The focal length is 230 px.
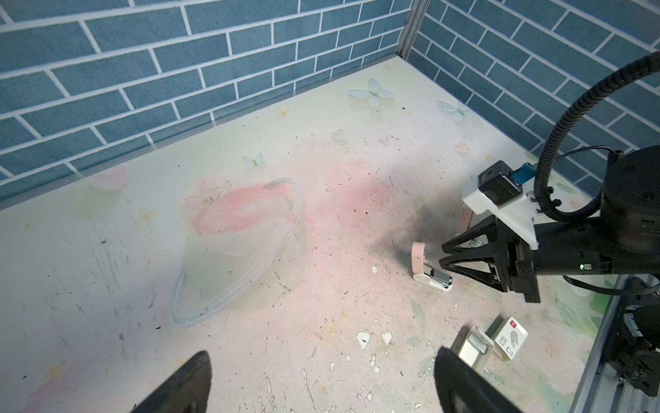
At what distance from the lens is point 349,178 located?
1.487 feet

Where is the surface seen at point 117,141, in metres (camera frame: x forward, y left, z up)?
(0.409, 0.360, 0.140)

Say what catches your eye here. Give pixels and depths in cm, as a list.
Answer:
- stapler (428,277): 34.9 cm

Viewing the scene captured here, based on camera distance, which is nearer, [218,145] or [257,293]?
[257,293]

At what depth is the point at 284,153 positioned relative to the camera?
1.511ft

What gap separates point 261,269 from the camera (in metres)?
0.348

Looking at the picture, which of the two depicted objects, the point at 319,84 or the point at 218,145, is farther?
the point at 319,84

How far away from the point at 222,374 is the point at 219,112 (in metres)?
0.461

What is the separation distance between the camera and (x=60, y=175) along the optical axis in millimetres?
388

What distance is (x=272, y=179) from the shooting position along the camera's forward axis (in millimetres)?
427

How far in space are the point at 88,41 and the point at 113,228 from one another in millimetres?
233

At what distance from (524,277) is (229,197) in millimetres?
414

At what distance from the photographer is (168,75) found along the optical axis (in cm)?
38.7

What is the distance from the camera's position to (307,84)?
1.980 feet

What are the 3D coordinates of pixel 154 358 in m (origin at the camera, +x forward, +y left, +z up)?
(0.280, 0.202, -0.150)

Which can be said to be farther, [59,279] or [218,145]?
[218,145]

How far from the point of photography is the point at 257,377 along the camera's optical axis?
28.6cm

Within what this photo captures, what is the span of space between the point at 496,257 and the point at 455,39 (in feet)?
2.140
